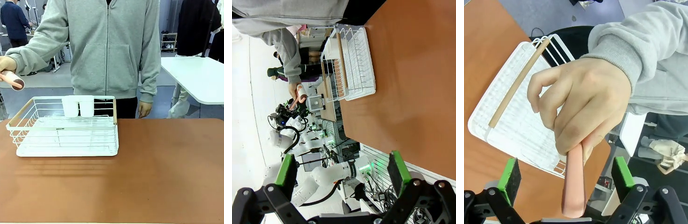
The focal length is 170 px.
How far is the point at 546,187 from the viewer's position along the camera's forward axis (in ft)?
2.21

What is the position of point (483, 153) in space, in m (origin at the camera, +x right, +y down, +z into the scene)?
(-0.261, 0.119, 0.421)

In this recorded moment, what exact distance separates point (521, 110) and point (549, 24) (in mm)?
1378

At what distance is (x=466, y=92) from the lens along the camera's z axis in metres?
0.36

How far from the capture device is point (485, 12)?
0.35 metres

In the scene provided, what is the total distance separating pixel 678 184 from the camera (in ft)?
11.98

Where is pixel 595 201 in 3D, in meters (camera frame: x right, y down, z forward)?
(0.323, 1.435, 2.444)

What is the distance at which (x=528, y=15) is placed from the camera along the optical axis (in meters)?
1.33

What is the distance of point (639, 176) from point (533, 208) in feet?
14.92

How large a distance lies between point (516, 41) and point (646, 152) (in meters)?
3.04

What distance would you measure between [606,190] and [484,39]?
6.543 ft

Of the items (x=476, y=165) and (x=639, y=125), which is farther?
(x=639, y=125)

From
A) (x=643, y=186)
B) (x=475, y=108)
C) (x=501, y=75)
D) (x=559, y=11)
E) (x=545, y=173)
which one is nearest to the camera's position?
(x=643, y=186)

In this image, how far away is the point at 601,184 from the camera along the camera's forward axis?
224.9 centimetres

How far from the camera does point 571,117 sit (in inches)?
6.77

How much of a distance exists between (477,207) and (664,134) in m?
2.51

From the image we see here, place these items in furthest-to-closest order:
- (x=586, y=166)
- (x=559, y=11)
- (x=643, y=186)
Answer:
(x=559, y=11), (x=586, y=166), (x=643, y=186)

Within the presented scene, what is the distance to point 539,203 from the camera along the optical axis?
659mm

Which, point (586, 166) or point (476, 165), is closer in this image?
point (476, 165)

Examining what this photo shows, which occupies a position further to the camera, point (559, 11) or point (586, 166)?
point (559, 11)

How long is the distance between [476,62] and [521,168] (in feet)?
1.23

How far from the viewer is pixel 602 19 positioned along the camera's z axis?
7.720ft

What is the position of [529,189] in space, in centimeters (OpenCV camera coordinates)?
(-17.9, 30.3, 59.4)
